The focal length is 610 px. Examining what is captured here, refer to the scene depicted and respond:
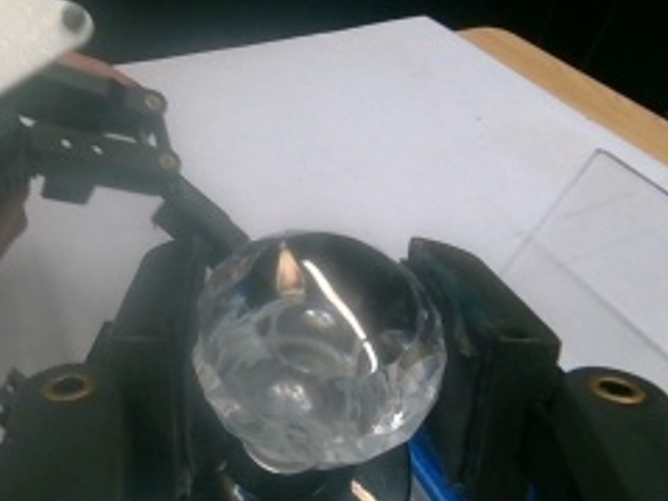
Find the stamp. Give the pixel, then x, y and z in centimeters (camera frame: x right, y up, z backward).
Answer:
[314,356], at (-0.3, -1.4, -7.9)

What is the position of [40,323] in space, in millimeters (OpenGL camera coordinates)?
(-136, -34, -266)

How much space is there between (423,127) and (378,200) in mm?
97

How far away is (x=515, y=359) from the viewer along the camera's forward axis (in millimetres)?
77

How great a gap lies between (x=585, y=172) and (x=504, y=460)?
21.1 centimetres

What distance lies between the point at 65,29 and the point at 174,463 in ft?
0.361

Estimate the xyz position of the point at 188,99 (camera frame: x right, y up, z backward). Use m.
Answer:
(-0.105, 0.108, -0.429)

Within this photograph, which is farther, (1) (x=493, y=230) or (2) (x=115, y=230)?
(1) (x=493, y=230)

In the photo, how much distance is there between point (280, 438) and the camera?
0.077 m

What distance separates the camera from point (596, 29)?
1.395m

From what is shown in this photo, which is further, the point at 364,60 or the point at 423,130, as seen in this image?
the point at 364,60

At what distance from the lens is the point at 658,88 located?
1517mm

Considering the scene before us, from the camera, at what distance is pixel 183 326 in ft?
0.264

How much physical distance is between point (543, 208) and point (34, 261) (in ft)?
0.976

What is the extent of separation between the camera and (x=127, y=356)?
2.84 inches

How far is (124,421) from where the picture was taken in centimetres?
6.6

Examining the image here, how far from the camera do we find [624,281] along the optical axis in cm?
26.6

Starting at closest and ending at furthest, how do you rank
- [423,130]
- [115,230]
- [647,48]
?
[115,230]
[423,130]
[647,48]
